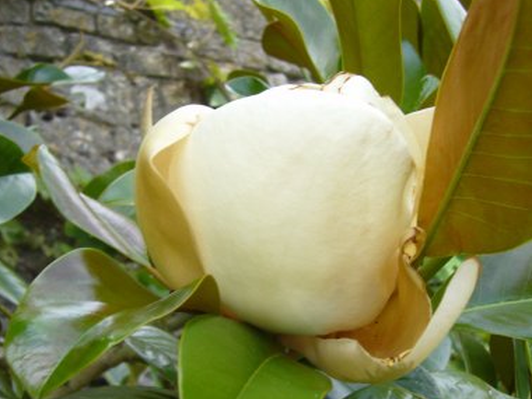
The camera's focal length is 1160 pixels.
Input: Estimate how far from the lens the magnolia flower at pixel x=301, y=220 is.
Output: Roughly 19.6 inches.
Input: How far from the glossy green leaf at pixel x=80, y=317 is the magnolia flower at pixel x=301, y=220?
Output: Roughly 4.7 inches.
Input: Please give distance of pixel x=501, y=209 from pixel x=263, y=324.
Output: Roughly 4.8 inches.
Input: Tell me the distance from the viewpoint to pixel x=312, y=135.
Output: Roughly 19.4 inches.
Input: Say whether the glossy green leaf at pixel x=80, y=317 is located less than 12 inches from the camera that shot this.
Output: No.
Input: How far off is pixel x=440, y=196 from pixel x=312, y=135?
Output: Roughly 3.2 inches.
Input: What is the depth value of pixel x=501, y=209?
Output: Roughly 20.2 inches.
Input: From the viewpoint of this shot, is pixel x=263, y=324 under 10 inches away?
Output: No.
